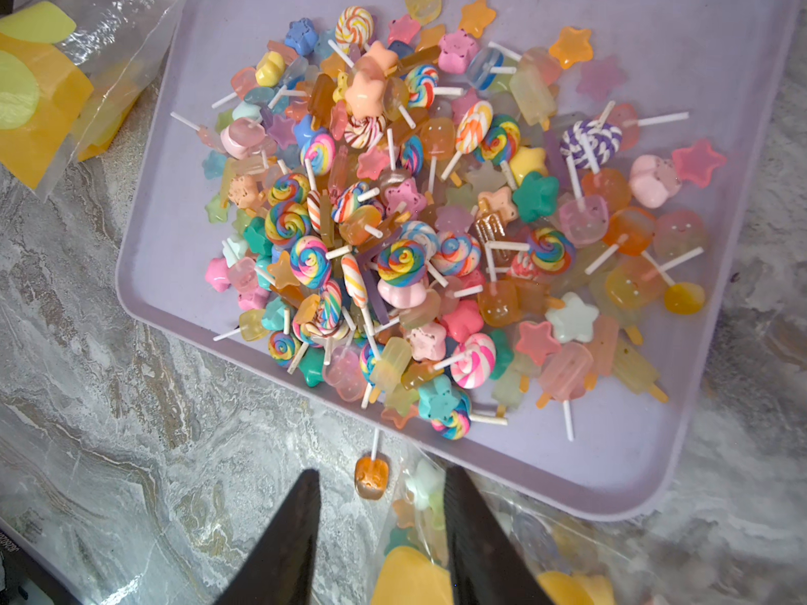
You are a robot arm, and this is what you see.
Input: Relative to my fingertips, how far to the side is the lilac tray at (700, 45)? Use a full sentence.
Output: For the fingers to line up with the lilac tray at (700, 45), the hand should shift 16.0 cm right.
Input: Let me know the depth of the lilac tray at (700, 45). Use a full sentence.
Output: The distance between the lens and the lilac tray at (700, 45) is 17.2 cm.
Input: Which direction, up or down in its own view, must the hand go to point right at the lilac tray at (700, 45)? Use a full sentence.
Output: In this camera frame, the fingers aim at the lilac tray at (700, 45) once they move up.
